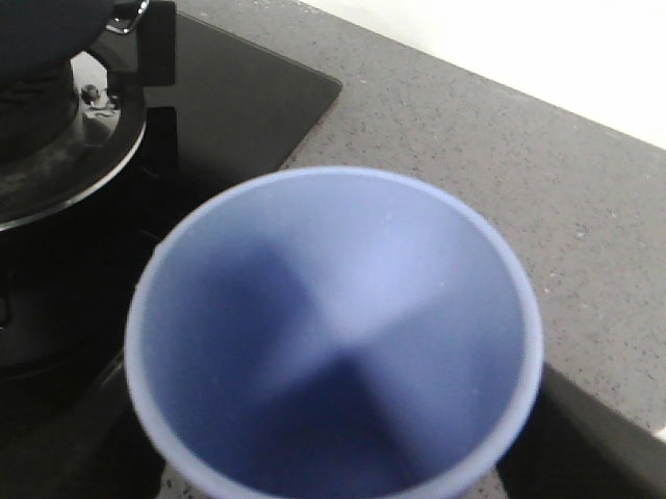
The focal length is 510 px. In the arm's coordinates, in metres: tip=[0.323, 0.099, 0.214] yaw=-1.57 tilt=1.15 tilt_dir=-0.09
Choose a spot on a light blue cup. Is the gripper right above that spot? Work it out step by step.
Light blue cup: at (334, 342)
Going straight down, the gripper lands at: (302, 481)
Error right in the image ~ 0.003 m
Error up in the image ~ 0.023 m
Image right, in the arm's axes = (cos(yaw), sin(yaw)) = (cos(-1.57), sin(-1.57)) = (0.001, -1.000)
Image up, in the arm's axes = (-sin(yaw), cos(yaw)) = (1.000, 0.001)
Move = error right * image right + error up * image up = 0.003 * (0.001, -1.000) + 0.023 * (1.000, 0.001) = (0.023, -0.003) m
New position = tip + move = (0.323, 0.099) + (0.023, -0.003) = (0.346, 0.096) m
Length of the move = sqrt(0.023**2 + (-0.003)**2) = 0.023 m
Lined up (within 0.02 m)? 0.023 >= 0.02, so no
